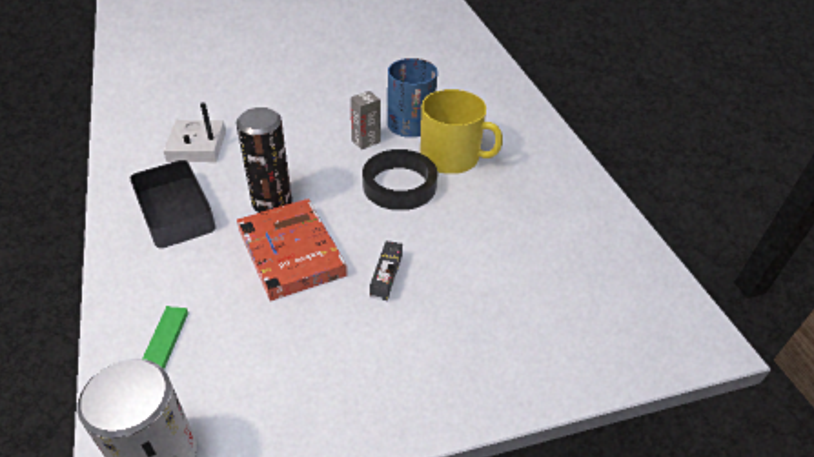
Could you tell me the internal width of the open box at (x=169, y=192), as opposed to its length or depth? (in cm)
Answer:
Approximately 7.5 cm
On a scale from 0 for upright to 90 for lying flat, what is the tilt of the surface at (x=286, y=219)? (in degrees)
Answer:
Approximately 90 deg
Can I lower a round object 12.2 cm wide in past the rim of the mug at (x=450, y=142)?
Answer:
No
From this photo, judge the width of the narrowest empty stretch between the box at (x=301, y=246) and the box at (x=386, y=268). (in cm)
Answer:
Approximately 3.4 cm
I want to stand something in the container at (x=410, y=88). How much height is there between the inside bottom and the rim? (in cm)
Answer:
Approximately 8.3 cm
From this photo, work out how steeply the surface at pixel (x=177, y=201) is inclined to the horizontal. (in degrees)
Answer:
Approximately 0 deg
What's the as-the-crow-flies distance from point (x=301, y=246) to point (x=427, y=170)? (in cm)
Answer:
Approximately 21.6 cm
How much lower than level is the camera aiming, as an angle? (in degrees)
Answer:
Approximately 44 deg
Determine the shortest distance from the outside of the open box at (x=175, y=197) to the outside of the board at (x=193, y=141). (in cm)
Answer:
Approximately 3.6 cm
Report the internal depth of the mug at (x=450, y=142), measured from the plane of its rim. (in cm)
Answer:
Approximately 7.6 cm
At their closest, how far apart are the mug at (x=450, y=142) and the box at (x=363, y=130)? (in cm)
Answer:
Approximately 6.0 cm
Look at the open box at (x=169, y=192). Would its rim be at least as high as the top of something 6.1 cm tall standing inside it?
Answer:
No
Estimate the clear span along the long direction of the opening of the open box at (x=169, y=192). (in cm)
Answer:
Approximately 11.8 cm
